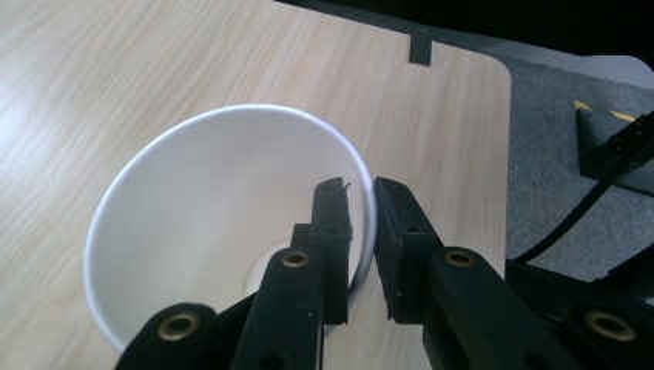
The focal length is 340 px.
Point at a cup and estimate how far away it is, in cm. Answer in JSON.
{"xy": [205, 202], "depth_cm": 13.3}
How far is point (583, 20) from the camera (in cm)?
103.9
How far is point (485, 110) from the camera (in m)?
0.286
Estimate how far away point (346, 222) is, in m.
0.078
